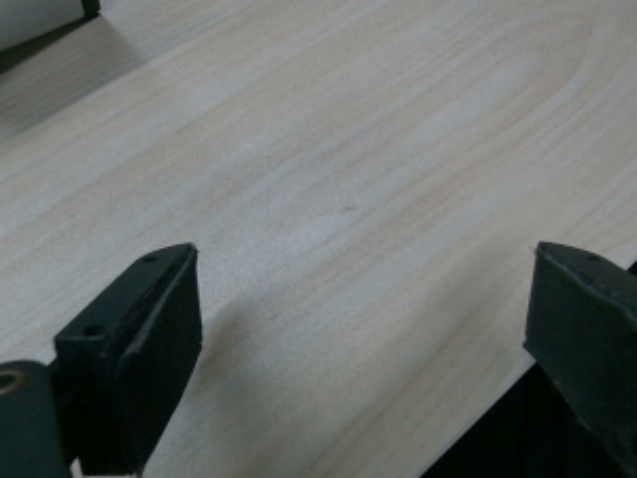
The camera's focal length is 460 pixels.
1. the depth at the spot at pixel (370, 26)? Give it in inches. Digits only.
6.0
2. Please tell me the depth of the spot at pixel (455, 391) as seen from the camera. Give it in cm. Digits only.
10.8
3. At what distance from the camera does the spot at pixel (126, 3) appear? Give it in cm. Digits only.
15.6
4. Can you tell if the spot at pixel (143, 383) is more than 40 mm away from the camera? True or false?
True.
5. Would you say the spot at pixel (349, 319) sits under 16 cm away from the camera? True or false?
True.
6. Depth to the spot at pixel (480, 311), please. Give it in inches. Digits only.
4.5
